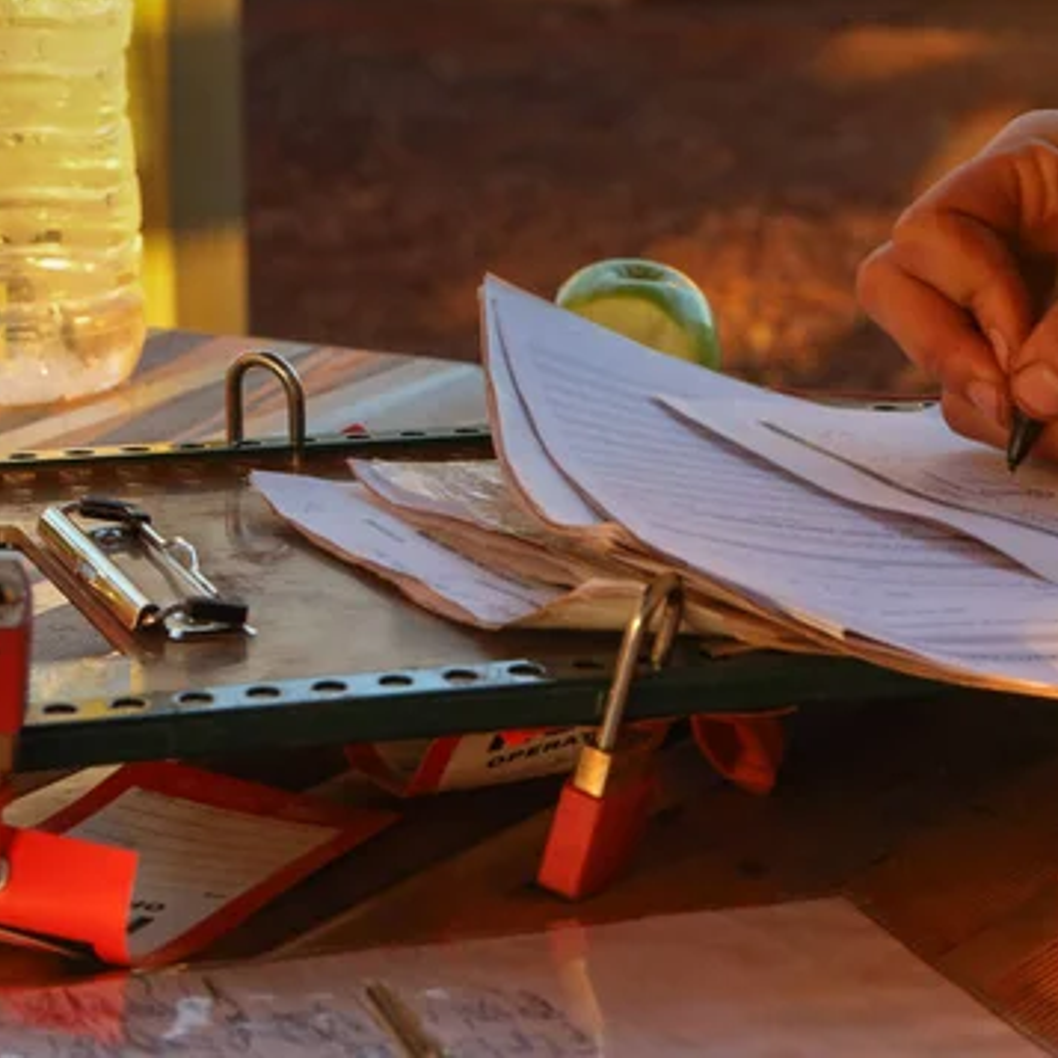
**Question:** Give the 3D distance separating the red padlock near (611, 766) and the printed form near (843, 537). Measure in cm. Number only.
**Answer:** 11.8

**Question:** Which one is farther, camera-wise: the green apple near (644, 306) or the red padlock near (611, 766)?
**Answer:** green apple

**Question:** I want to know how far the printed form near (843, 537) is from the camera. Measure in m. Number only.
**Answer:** 1.126

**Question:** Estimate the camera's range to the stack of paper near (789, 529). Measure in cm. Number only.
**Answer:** 112.3

